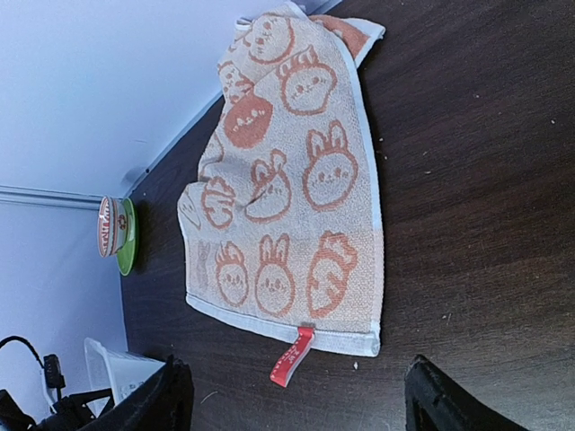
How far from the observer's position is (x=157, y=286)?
1.424 ft

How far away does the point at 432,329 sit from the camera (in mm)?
156

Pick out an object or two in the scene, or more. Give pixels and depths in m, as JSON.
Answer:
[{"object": "red tag", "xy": [292, 354], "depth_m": 0.204}]

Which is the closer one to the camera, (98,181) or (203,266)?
(203,266)

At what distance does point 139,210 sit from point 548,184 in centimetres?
57.9

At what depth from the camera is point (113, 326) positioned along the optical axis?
0.61 meters

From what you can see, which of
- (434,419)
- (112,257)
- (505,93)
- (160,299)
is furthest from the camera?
(112,257)

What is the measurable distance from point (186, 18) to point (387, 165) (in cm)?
24.0

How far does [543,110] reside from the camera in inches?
4.67

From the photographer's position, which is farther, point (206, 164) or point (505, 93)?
point (206, 164)

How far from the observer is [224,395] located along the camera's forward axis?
29.4cm

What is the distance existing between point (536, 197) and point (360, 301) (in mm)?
124

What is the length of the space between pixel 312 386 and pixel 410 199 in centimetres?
15.9

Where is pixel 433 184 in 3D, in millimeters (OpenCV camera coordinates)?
(83, -17, 165)

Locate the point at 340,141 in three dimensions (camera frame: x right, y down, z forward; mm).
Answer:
(34, -50, 206)

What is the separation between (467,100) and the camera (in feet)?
0.49

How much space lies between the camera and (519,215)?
12.8 cm

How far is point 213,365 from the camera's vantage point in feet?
1.02
